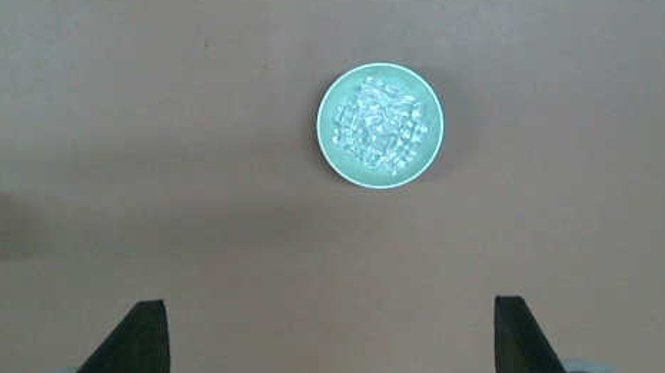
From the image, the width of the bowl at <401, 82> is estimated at 13.7cm.
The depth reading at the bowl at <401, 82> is 61.5cm.
